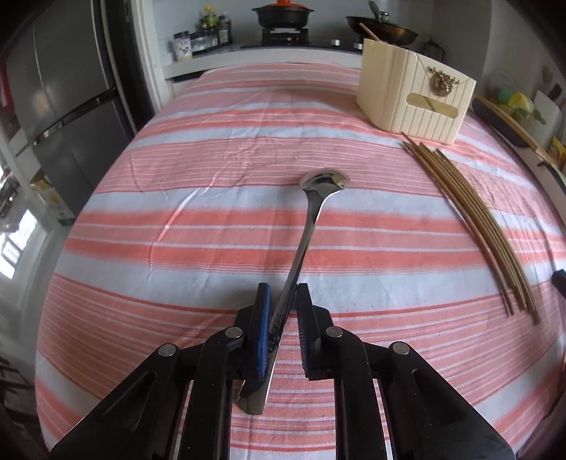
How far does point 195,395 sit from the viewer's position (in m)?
0.048

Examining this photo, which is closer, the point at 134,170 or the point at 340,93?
the point at 134,170

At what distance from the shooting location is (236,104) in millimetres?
294

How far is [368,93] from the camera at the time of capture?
0.256 m

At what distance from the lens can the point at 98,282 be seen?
0.415 ft

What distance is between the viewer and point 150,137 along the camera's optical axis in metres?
0.250

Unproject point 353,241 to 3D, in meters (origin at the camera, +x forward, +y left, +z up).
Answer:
(0.149, -0.052, -0.005)

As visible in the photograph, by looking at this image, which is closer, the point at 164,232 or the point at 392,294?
the point at 392,294

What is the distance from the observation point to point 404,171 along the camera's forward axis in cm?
19.8

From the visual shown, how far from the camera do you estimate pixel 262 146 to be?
0.219 m

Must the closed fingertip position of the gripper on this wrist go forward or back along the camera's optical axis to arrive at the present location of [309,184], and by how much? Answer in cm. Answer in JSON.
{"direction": "forward", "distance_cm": 4.6}

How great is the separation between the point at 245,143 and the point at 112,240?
0.169 metres

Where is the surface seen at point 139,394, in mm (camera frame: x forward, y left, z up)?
(47, 47, -54)

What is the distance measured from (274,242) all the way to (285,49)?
636 millimetres

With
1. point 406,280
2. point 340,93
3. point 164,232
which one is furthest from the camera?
point 340,93

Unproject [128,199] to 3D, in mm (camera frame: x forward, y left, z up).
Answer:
(180, 155, 36)

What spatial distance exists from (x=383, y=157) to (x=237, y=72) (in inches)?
18.52

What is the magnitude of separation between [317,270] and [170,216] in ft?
0.407

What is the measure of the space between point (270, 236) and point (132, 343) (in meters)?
0.122

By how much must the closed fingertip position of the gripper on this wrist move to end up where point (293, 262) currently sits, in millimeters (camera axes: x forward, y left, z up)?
(9, -8, 17)

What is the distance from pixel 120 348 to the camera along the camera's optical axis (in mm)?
100

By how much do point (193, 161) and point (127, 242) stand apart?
10.7cm

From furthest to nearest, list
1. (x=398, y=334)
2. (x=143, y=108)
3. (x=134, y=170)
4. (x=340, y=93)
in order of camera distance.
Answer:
(x=143, y=108)
(x=340, y=93)
(x=134, y=170)
(x=398, y=334)

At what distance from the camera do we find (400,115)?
0.745ft

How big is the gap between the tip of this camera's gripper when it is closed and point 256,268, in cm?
2.1

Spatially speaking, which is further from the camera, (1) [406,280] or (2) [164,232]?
(2) [164,232]

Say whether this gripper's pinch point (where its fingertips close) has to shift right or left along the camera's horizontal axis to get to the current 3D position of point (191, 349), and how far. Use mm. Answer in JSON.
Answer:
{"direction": "left", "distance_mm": 35}
